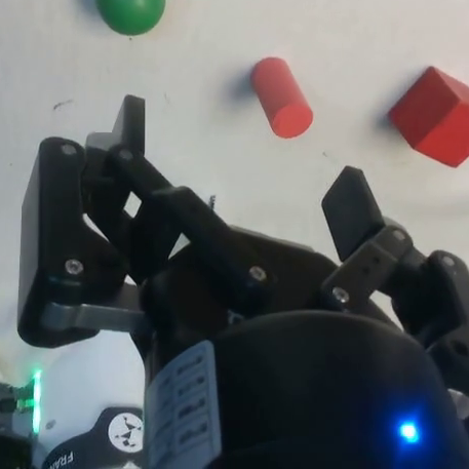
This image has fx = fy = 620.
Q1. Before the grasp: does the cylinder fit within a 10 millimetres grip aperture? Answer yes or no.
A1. no

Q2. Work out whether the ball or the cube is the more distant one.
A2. the cube

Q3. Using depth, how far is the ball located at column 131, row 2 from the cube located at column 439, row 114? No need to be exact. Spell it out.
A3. two hundred forty-five millimetres

